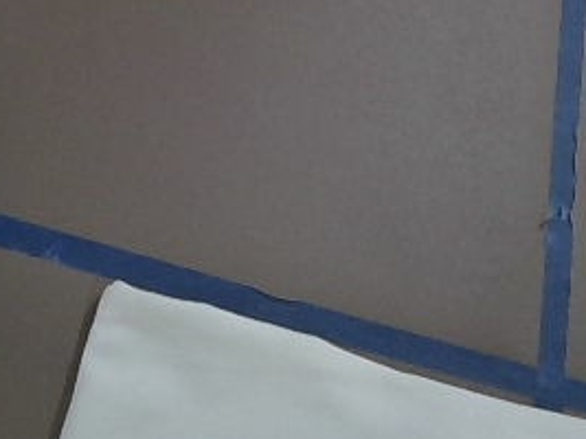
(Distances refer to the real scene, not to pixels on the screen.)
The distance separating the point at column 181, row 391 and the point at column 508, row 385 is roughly 110 mm.
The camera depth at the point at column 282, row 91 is 354 mm.
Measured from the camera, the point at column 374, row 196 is 352 mm away.
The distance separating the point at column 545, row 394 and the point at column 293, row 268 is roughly 93 mm.
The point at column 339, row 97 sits 360 mm from the camera.
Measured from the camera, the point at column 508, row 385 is 346 mm away.
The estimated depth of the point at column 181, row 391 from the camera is 308 mm.
